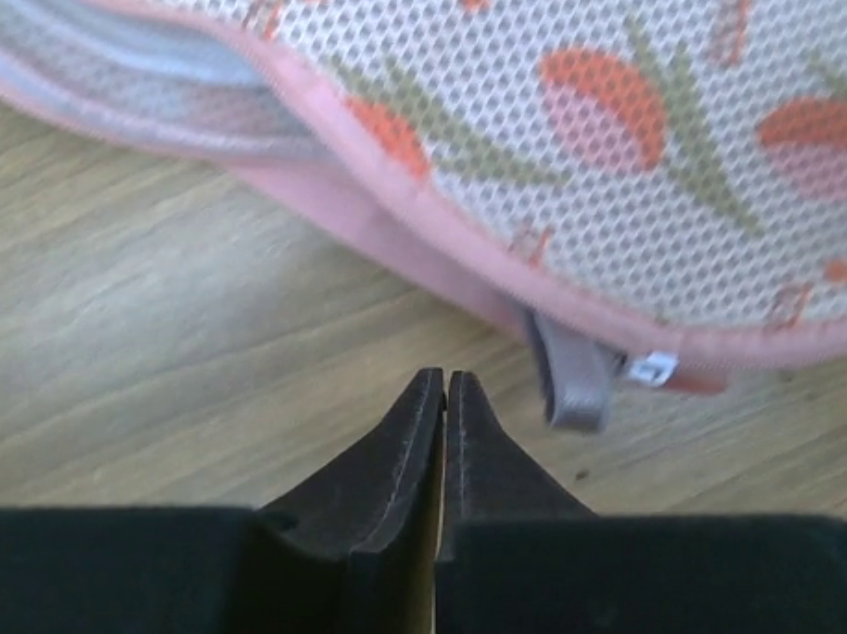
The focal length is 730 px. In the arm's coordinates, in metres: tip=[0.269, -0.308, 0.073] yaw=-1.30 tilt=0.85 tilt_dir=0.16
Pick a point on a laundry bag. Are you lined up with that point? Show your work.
Laundry bag: pixel (697, 112)
Where the gripper would land if it went straight down: (432, 359)
Gap right in the picture ≈ 0.050 m
Gap up in the picture ≈ 0.056 m
Picture right, in the arm's axes = (cos(yaw), sin(yaw)) = (cos(-1.30), sin(-1.30)) = (0.267, -0.964)
Picture up, in the arm's axes = (-sin(yaw), cos(yaw)) = (0.964, 0.267)
Move = gap right · picture right + gap up · picture up = 0.050 · (0.267, -0.964) + 0.056 · (0.964, 0.267) = (0.067, -0.033) m
Target = tip + move = (0.269, -0.308) + (0.067, -0.033) = (0.336, -0.341) m
Length of the move = √(0.067² + (-0.033)²) = 0.075 m
Lined up (within 0.02 m)? 0.075 ≥ 0.02, so no
